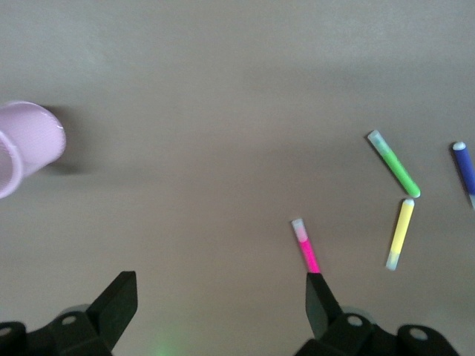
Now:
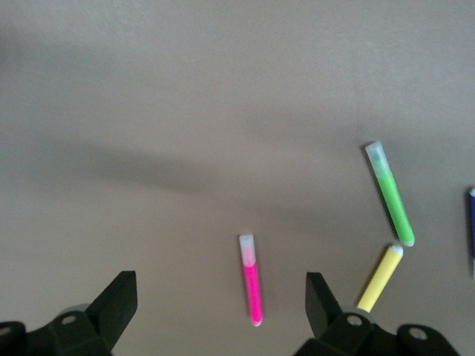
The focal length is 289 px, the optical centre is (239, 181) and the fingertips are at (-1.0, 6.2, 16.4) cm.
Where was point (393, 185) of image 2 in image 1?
[394, 158]
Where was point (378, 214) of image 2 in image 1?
[388, 180]
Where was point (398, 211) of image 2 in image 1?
[403, 175]
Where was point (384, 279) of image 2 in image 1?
[405, 226]
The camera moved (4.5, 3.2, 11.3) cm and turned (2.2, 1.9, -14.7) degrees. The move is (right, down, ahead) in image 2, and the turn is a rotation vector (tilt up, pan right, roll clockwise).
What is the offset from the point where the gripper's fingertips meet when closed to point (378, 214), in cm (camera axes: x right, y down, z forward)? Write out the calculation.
Match in image 1: (388, 180)
Lens distortion: small
With the camera's turn undone = (388, 180) rotated by (-2.2, -1.9, 14.7) degrees = (371, 227)
Parallax in y = 227 - 214 = 13 px
Pixels from centre = 227 - 181 = 46 px
Depth = (focal length * move down - pixels from centre * move ahead) / parallax = (289 * 3.2 - 46 * 11.3) / 13 = (924.8 - 519.8) / 13 = 405 / 13 = 31.2 cm
Right of the camera: about 15.1 cm
Down from the camera: about 3.7 cm
Offset = (right, down, depth) - fingertips = (15.1, 3.7, 31.2) - (-1.0, 6.2, 16.4) = (16.1, -2.5, 14.8) cm
Is that point where the fingertips would close? no
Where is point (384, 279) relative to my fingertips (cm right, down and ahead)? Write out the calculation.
Match in image 1: (405, 226)
Lens distortion: small
With the camera's turn undone = (405, 226) rotated by (-2.2, -1.9, 14.7) degrees = (376, 276)
Parallax in x = 376 - 384 = -8 px, too small to triangulate
Depth by eye: about 34.2 cm
Right of the camera: about 17.4 cm
Down from the camera: about 11.9 cm
Offset = (right, down, depth) - fingertips = (17.4, 11.9, 34.2) - (-1.0, 6.2, 16.4) = (18.4, 5.7, 17.8) cm
Is that point where the fingertips would close? no
